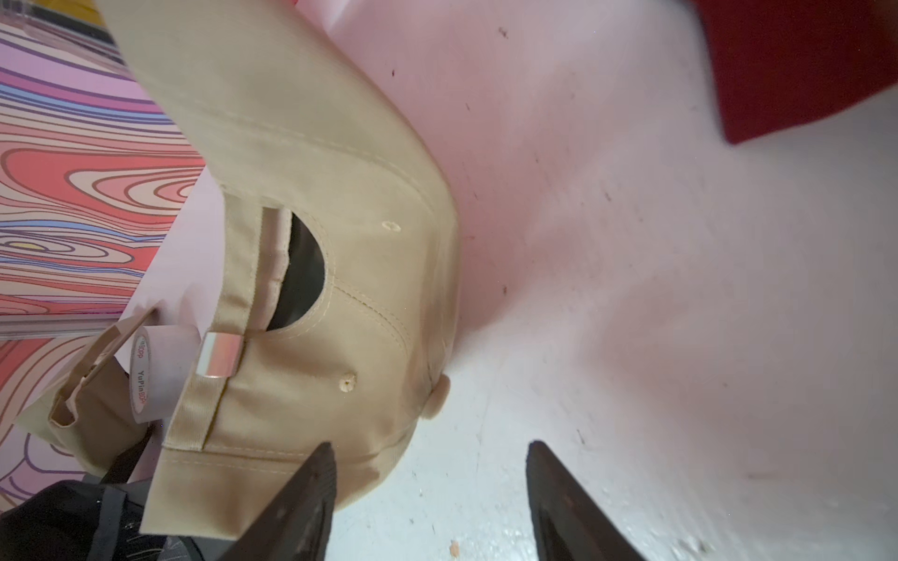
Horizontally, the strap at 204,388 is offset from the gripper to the left.
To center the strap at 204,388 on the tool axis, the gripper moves 4.8 inches left and 1.3 inches down.
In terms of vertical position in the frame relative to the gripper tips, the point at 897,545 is further down.
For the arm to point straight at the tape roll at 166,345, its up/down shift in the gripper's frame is 4.8 inches down.
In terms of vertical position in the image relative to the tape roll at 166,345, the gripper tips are further down.
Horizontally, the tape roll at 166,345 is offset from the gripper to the left.
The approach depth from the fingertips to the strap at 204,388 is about 2.3 inches.
